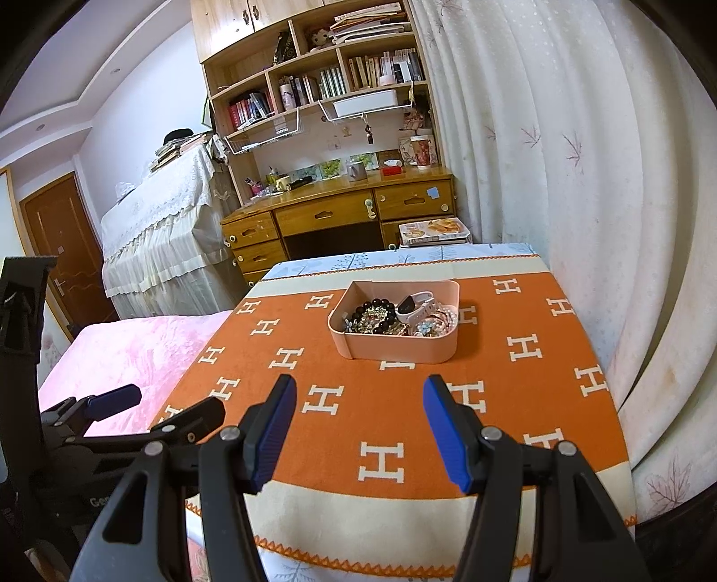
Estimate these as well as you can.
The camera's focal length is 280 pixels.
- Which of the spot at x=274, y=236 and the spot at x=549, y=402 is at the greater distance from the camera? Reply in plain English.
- The spot at x=274, y=236 lies farther out.
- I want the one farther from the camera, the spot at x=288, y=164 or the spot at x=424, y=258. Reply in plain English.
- The spot at x=288, y=164 sits farther back.
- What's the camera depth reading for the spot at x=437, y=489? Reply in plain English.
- Around 0.211 m.
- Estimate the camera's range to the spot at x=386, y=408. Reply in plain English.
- It's 0.305 m away.
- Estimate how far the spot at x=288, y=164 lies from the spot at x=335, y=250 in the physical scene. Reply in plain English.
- Around 0.685 m.
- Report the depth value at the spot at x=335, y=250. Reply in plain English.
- That's 1.579 m.
